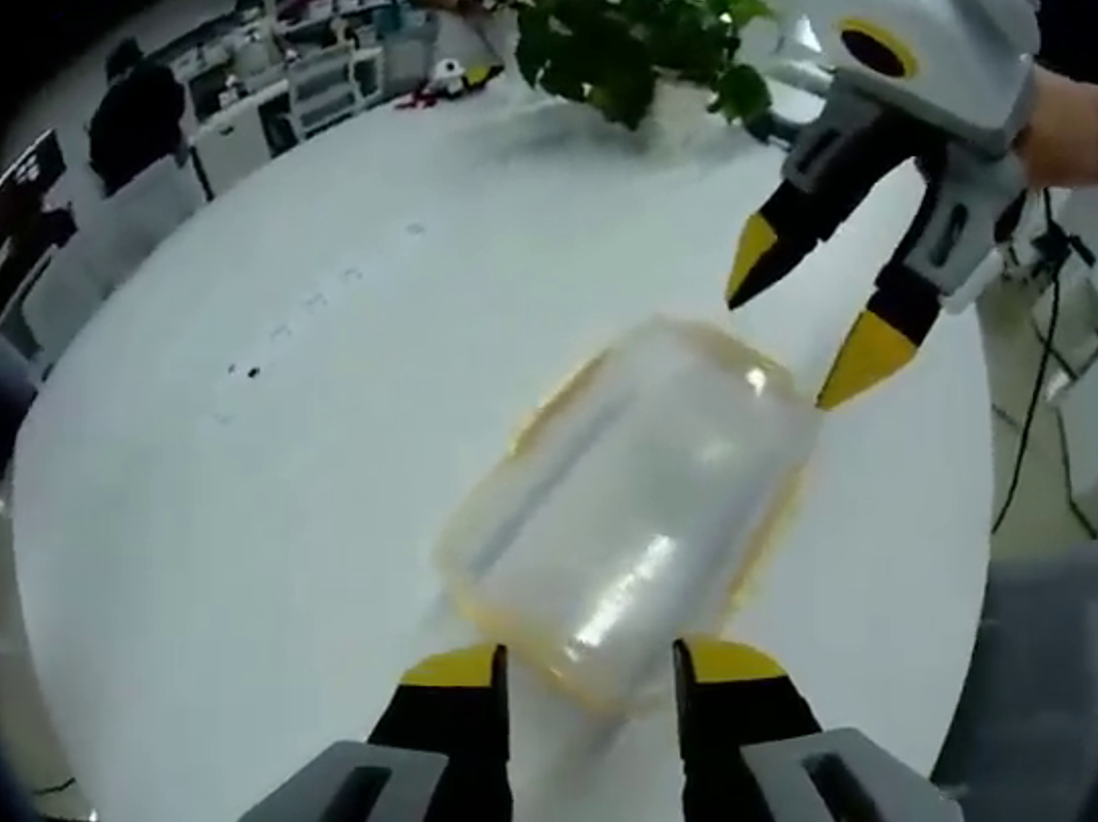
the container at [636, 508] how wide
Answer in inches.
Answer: Best guess: 6.2in.
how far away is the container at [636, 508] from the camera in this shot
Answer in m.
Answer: Roughly 0.240m from the viewpoint.
